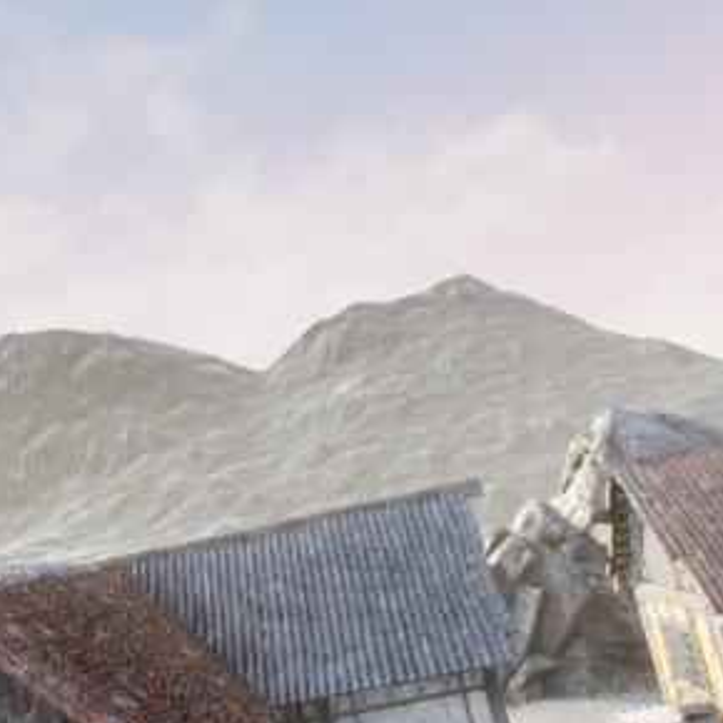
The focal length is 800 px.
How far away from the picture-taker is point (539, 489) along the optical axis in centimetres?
6777

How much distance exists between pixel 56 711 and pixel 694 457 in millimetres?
13802

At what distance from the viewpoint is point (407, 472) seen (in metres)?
78.4

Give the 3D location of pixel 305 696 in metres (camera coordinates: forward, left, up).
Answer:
(13.53, 1.04, -5.90)

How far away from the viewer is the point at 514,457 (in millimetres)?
79060

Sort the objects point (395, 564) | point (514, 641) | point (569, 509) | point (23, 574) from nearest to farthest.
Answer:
point (23, 574) → point (395, 564) → point (514, 641) → point (569, 509)

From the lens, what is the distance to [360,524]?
16.3 metres

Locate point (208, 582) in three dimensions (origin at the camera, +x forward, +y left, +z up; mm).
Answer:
(15638, 3163, -4563)

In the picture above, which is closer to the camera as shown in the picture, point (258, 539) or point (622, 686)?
point (258, 539)

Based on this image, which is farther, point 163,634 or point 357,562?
point 357,562

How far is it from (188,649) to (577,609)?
1362 cm

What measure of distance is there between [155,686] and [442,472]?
67.8 m

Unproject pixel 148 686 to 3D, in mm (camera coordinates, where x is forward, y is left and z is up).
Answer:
(10432, 2953, -4523)

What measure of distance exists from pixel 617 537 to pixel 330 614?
7.45 metres

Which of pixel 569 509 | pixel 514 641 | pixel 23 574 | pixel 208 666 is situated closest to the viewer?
pixel 23 574

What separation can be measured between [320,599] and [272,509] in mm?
59990

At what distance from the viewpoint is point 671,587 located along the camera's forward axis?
17.0m

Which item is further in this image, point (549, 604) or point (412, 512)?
point (549, 604)

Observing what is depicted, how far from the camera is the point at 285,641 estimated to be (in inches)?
570

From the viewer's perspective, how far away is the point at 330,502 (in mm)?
74526

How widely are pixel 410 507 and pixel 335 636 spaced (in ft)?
10.7

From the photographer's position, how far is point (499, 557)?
25.2 metres

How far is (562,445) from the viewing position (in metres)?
82.1
